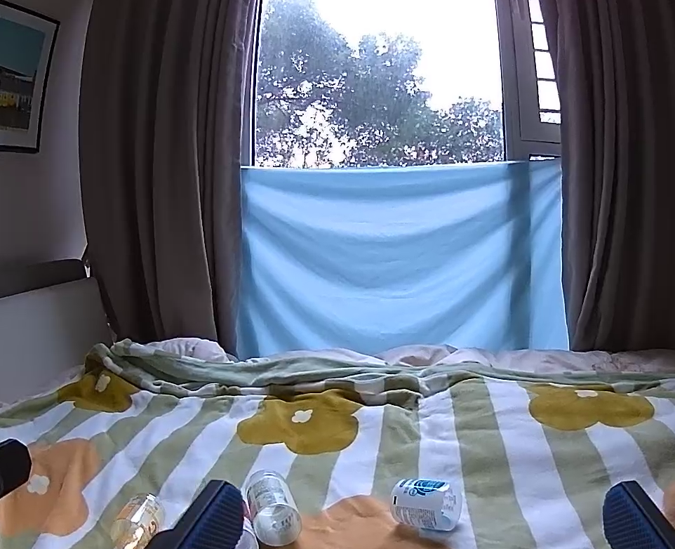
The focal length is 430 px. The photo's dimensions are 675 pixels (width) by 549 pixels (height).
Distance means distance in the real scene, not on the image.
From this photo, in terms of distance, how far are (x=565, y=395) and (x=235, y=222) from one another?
105.4 cm

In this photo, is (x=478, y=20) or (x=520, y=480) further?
(x=478, y=20)

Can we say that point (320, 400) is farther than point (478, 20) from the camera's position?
No

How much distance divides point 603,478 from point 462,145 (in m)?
1.126

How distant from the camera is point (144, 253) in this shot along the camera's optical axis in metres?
1.298

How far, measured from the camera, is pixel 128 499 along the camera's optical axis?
0.564m

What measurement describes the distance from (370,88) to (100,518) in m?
1.386

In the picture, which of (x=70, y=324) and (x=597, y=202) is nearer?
(x=597, y=202)

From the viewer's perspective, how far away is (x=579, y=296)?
1119 millimetres

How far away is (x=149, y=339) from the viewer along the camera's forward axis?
1.353 meters

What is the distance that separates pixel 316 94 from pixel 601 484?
1.385 metres

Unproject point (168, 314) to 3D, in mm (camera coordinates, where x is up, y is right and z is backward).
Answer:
(-101, -528, -1268)

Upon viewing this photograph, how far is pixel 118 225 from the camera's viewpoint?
130.7cm

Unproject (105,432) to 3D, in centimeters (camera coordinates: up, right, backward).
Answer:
(-27.9, -47.8, -73.1)

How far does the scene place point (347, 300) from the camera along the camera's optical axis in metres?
1.391

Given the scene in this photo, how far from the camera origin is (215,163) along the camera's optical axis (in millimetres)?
1255

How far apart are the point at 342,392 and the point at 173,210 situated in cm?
76.5

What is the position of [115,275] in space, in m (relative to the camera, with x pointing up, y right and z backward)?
(0.032, -0.752, -1.321)

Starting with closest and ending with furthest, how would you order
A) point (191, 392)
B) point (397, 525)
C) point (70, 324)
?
point (397, 525) → point (191, 392) → point (70, 324)

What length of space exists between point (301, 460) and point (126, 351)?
605 millimetres

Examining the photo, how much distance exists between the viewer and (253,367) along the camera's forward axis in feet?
3.338

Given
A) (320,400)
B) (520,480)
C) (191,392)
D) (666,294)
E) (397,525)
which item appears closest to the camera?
(397,525)

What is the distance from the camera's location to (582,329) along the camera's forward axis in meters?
1.097
